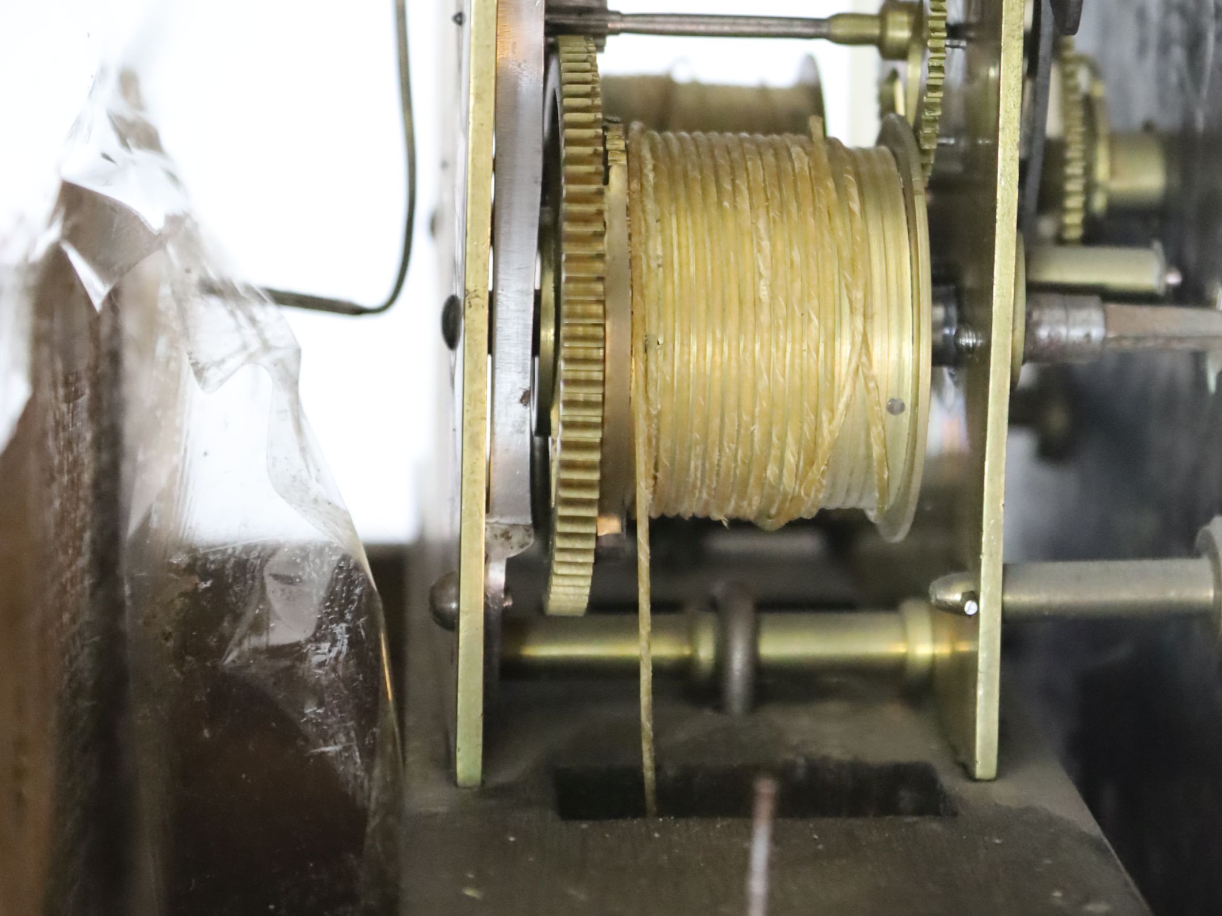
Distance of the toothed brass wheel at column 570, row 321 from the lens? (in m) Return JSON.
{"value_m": 0.371}
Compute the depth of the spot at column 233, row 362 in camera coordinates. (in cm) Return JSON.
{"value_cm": 41.5}
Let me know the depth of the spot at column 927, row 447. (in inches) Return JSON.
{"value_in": 15.8}
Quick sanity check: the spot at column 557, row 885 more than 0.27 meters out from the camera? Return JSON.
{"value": true}
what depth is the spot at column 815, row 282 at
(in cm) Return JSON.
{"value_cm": 38.6}
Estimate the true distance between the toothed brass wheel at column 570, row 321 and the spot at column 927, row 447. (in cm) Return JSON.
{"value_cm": 5.4}
